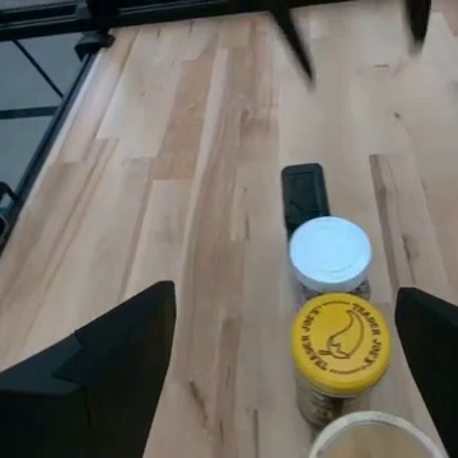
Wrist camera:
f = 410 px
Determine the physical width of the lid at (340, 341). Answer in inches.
The lid at (340, 341) has a width of 2 in.
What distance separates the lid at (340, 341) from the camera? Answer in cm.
Along the camera's viewing axis, the lid at (340, 341) is 19 cm out.
